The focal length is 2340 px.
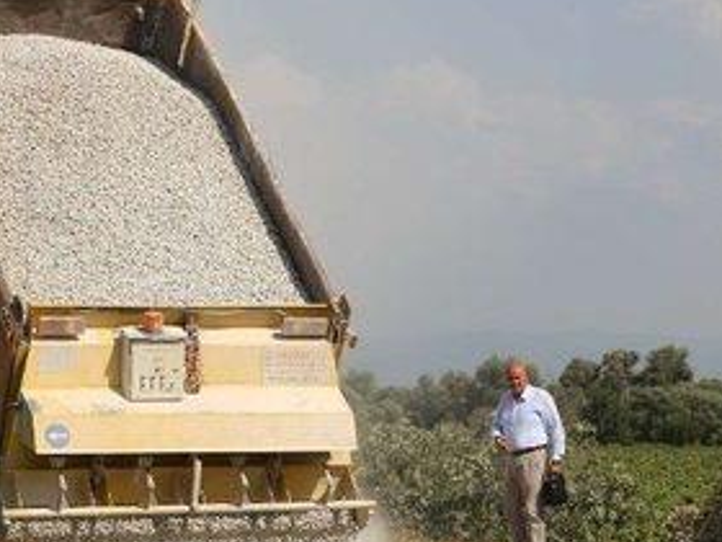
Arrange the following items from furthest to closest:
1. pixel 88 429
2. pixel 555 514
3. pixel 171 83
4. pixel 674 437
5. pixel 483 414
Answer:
pixel 674 437, pixel 483 414, pixel 555 514, pixel 171 83, pixel 88 429

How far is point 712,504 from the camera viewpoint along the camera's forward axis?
18018 millimetres

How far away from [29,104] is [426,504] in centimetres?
924

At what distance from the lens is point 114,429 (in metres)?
14.2

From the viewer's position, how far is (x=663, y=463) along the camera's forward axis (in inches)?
1391

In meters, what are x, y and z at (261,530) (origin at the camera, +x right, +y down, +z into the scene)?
(-0.63, 1.64, 14.83)

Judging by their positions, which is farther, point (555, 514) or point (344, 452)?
point (555, 514)

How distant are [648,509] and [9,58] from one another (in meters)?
9.85

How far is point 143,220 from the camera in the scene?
15.5 meters

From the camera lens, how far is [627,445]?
44.8 metres

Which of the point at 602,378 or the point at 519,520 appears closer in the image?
the point at 519,520

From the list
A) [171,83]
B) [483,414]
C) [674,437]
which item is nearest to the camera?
[171,83]

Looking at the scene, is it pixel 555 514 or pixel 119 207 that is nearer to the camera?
pixel 119 207

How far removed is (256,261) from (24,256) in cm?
159

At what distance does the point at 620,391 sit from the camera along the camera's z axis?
162 feet

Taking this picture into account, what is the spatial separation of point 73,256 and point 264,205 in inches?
63.0

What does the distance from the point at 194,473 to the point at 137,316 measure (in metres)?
1.04

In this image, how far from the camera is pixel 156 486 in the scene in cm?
1465

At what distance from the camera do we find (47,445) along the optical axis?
45.8ft

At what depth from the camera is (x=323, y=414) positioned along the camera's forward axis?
586 inches

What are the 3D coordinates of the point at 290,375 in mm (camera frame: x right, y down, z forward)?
(-454, 668, 14958)

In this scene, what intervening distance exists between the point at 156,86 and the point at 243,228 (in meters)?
1.73

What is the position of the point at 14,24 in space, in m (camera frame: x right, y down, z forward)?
(-2.62, -1.86, 17.63)
